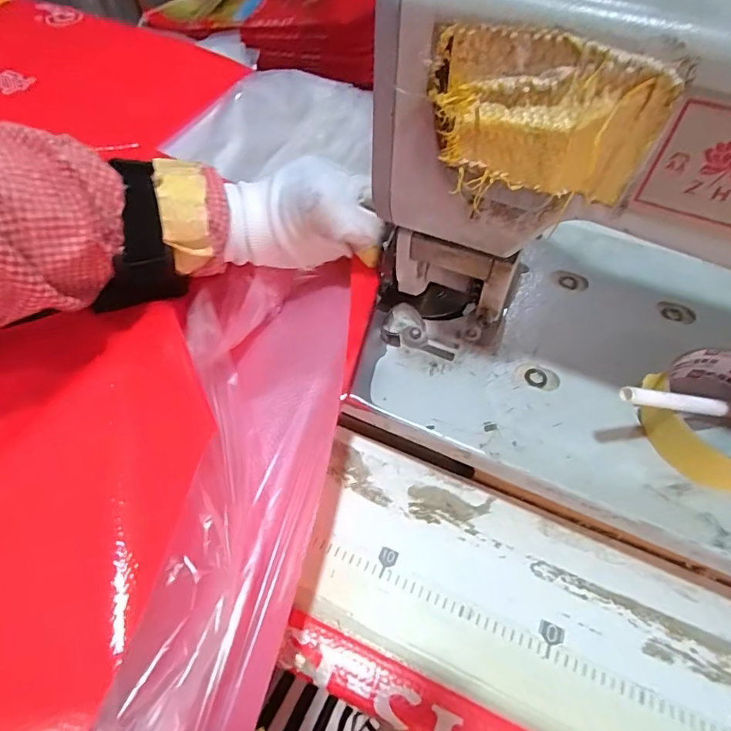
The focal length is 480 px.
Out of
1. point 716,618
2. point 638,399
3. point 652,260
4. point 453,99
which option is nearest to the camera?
point 453,99

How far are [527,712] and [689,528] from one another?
0.423ft

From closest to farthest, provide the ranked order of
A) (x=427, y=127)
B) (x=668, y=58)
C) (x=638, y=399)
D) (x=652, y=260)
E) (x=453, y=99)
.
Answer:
(x=668, y=58)
(x=453, y=99)
(x=427, y=127)
(x=638, y=399)
(x=652, y=260)

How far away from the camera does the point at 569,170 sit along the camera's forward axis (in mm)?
193

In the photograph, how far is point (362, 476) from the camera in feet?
1.079

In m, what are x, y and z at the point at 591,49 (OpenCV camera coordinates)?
(0.079, -0.110, 0.169)

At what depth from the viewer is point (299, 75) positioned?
1.771 feet

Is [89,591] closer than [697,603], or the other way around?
[89,591]

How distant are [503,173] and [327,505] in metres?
0.222

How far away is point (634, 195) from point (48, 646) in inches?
12.18

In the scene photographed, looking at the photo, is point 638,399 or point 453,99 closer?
point 453,99

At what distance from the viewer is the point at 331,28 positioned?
1.344 meters

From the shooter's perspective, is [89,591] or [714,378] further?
[714,378]

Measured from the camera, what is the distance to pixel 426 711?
0.252 meters

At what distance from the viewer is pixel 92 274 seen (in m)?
0.276

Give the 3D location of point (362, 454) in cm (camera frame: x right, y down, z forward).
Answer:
(-0.2, 6.2, 33.9)

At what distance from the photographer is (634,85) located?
6.70 inches

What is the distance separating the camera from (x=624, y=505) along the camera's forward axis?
0.269 m

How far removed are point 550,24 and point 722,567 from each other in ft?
0.901

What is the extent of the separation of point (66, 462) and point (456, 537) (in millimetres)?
227

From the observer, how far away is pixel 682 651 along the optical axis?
273 mm

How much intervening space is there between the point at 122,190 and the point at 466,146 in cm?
19.0

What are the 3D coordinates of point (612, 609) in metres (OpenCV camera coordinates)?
(0.145, 0.143, 0.285)
